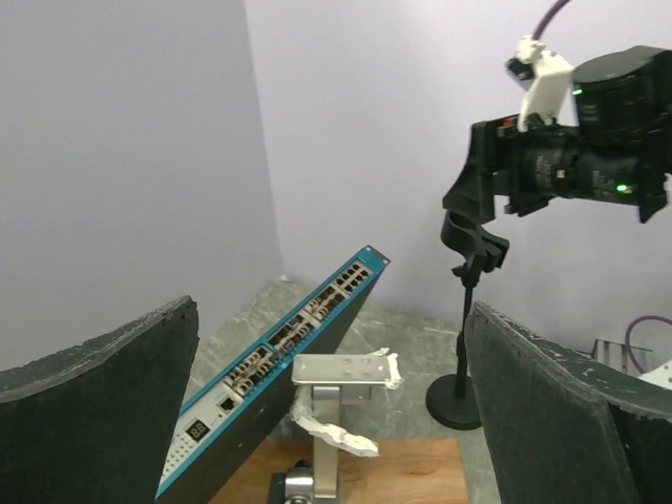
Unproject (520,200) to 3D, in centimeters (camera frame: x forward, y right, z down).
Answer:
(45.3, 18.7, -5.3)

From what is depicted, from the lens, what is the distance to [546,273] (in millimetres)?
834

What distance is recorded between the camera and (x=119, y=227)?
709 millimetres

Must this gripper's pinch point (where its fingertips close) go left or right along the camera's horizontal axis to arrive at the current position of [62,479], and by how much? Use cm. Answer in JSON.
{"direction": "left", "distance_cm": 4.6}

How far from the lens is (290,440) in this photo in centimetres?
69.6

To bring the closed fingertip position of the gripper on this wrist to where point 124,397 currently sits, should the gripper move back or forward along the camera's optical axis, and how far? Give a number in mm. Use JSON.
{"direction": "back", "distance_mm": 48}

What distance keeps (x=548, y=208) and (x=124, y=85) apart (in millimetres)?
710

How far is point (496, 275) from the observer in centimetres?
88.2

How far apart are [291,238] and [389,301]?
27.4cm

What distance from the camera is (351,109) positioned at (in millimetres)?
859

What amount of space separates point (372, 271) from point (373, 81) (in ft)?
1.26

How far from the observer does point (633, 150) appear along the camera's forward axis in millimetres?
356

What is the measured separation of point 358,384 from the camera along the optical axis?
45.2 centimetres

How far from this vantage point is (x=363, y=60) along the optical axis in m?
0.81

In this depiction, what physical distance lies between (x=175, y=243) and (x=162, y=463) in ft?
2.41

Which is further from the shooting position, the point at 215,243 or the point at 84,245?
the point at 215,243

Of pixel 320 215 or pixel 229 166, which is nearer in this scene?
pixel 229 166

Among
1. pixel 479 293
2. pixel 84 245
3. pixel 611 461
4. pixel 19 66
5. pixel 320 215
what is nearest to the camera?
pixel 611 461

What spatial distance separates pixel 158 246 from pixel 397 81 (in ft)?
1.66

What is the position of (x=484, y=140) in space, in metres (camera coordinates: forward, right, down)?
(0.429, 0.142, -0.107)

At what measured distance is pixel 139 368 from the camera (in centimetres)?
10.7

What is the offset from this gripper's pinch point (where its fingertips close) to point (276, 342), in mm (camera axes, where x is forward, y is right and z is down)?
(340, -62, 79)

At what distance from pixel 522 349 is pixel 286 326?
42.1cm

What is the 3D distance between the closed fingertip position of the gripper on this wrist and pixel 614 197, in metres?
0.34

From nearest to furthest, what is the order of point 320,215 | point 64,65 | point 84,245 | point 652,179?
1. point 652,179
2. point 64,65
3. point 84,245
4. point 320,215

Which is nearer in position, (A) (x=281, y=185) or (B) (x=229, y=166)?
(B) (x=229, y=166)

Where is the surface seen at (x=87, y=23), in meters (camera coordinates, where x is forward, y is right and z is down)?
(0.605, -0.328, -0.302)
